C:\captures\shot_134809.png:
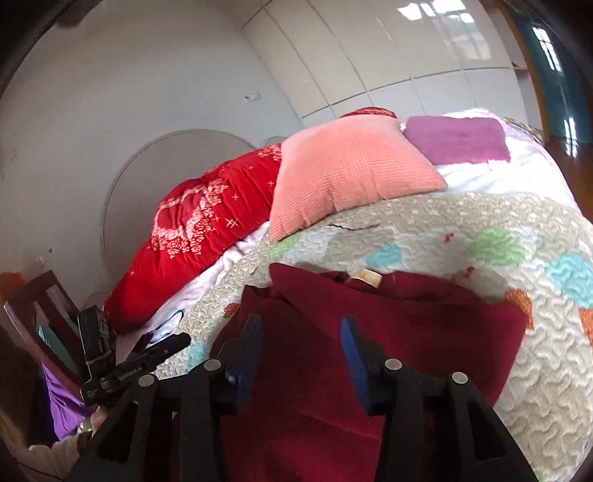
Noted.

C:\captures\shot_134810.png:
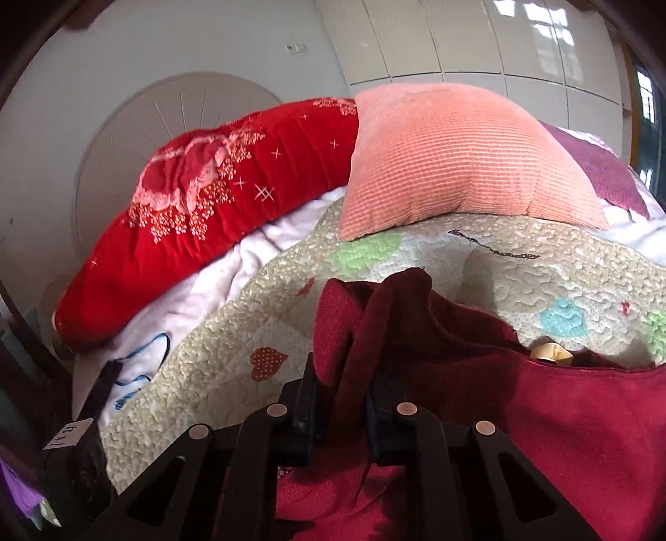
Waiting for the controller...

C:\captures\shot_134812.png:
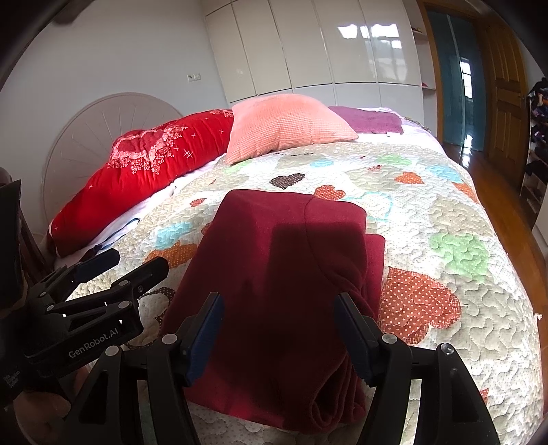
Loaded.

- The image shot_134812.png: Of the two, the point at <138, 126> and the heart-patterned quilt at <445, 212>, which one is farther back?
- The point at <138, 126>
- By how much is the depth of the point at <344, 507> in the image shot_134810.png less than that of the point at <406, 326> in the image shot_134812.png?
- 5.1 cm
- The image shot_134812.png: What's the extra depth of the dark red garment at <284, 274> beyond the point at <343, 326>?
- 7.4 cm
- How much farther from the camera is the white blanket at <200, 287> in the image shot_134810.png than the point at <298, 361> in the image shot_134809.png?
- 15.8 cm
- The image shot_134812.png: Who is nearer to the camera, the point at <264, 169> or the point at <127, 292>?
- The point at <127, 292>
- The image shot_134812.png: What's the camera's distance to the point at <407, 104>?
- 135.9 cm
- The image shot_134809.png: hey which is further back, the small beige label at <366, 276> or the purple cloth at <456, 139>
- The purple cloth
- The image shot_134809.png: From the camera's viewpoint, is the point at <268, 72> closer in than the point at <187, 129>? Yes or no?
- No
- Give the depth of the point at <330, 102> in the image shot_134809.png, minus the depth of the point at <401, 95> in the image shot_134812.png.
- 42.9 cm
